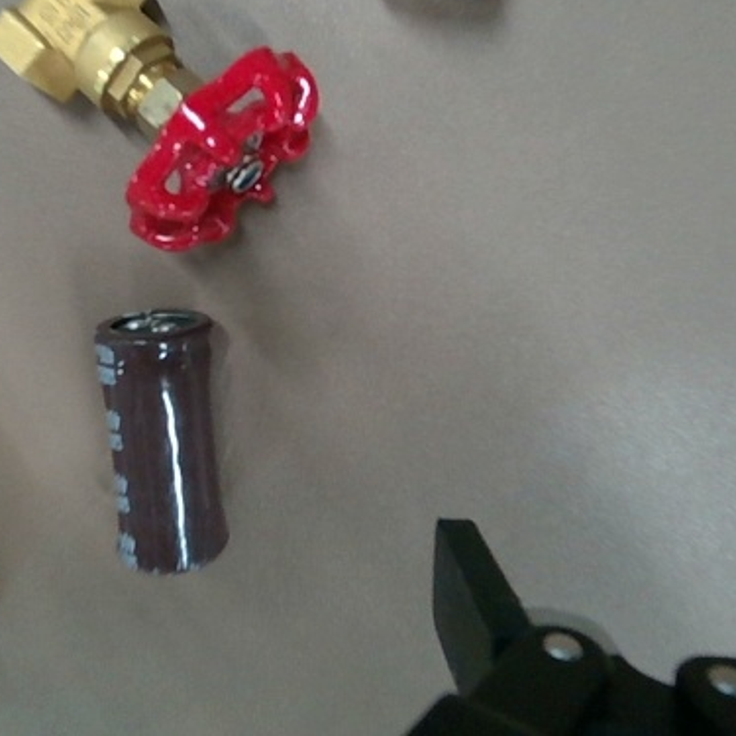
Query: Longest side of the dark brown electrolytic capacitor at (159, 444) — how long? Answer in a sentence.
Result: I'd say 0.065m.
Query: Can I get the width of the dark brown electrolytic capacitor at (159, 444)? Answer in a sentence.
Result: I'd put it at 0.026m.
